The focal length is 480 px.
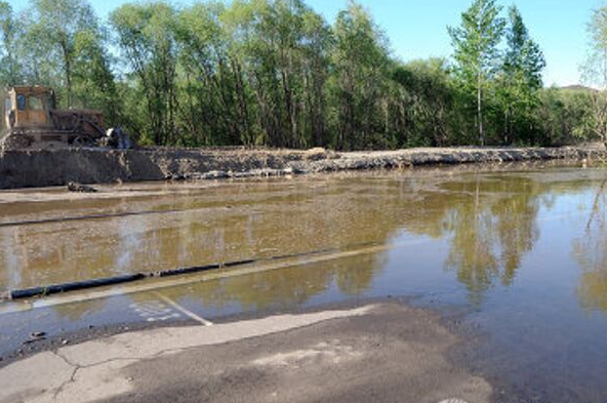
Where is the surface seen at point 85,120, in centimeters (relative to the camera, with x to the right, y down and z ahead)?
(-1192, -444, 2708)

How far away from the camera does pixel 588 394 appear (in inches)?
152

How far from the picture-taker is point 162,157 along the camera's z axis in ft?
89.3

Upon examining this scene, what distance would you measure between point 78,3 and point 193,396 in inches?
1522

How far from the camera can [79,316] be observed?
619 cm

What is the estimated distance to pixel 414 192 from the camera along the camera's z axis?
18.6 meters

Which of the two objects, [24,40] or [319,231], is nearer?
[319,231]

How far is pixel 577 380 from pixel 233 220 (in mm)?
9754

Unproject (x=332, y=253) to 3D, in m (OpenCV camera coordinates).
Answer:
(0.55, 0.97, 8.97)

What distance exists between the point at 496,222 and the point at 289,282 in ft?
22.4

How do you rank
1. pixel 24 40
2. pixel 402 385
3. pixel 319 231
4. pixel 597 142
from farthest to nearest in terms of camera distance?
pixel 597 142
pixel 24 40
pixel 319 231
pixel 402 385

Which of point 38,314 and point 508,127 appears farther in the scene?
point 508,127

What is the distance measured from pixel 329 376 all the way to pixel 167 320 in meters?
2.48

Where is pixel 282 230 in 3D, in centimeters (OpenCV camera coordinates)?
(-48, 67, 1132)

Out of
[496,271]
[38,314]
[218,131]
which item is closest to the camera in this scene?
[38,314]

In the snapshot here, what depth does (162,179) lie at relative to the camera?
1031 inches

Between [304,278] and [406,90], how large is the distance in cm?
4569

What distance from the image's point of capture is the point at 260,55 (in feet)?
128

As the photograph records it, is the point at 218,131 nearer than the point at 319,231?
No

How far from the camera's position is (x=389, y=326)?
537cm

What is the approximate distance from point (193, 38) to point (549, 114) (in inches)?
1662

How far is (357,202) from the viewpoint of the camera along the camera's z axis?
15.8 m

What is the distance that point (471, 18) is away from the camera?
42.9m
